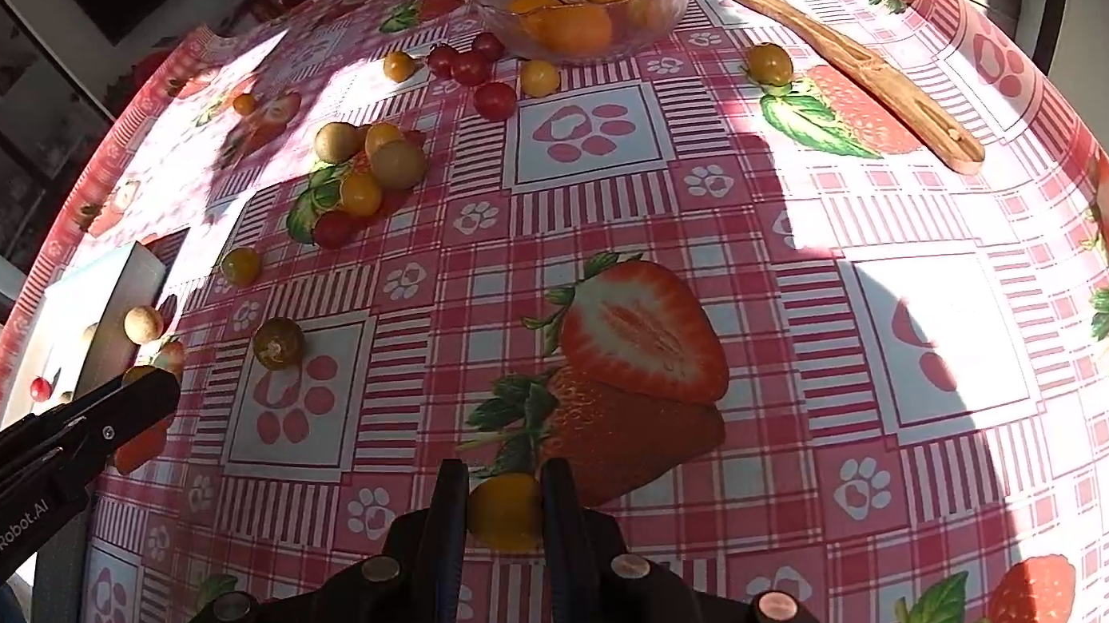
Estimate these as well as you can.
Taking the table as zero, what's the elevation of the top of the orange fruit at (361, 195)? 18 mm
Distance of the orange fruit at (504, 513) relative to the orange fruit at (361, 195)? 167 mm
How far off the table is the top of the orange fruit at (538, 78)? 17 mm
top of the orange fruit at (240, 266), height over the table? 16 mm
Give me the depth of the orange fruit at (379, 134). 227 mm
